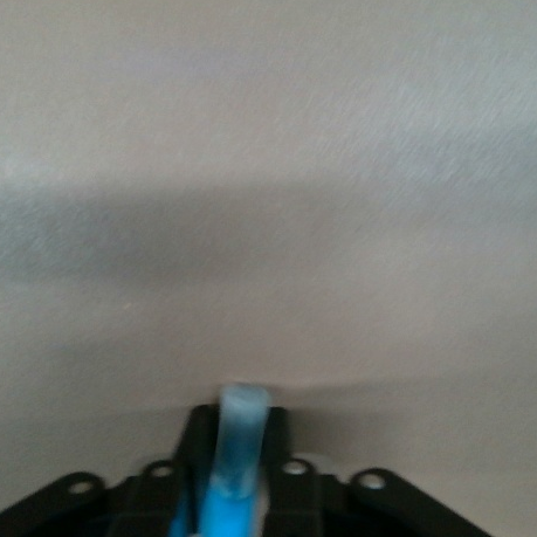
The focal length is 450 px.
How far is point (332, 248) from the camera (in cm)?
14.6
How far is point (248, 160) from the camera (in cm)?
14.2
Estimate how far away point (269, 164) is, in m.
0.142
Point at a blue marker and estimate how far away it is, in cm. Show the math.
Pixel: (228, 510)
Edge pixels: (213, 464), (258, 470)
Size in pixels = sqrt((258 - 213)**2 + (470 - 464)**2) = 45 px
Physical size ~ 1.5 cm
Depth = focal length * physical size / size in pixels = 450 * 1.5 / 45 = 15.0 cm
